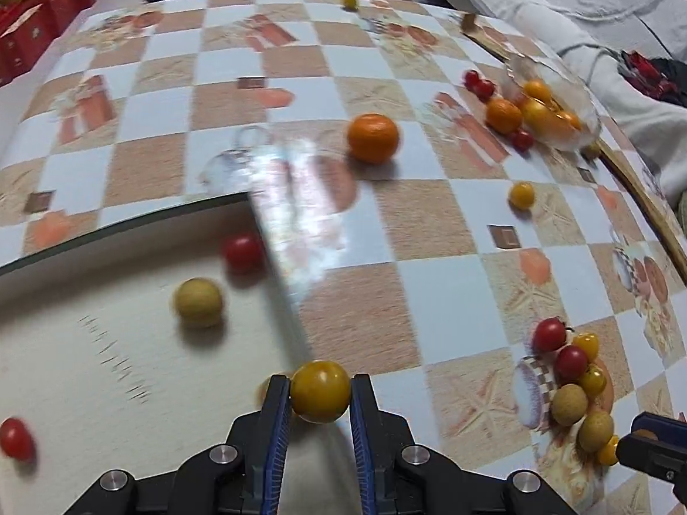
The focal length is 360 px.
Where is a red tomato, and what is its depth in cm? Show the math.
Pixel: (244, 253)
Opposite edges: (225, 259), (262, 247)
Apparent size = √((262 − 225)² + (259 − 247)²) = 39 px
True size ≈ 2.1 cm
Distance from the camera = focal length × true size / apparent size = 360 × 2.1 / 39 = 19.4 cm
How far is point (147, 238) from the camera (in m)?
0.185
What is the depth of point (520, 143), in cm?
28.1
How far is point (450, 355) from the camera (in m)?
0.201
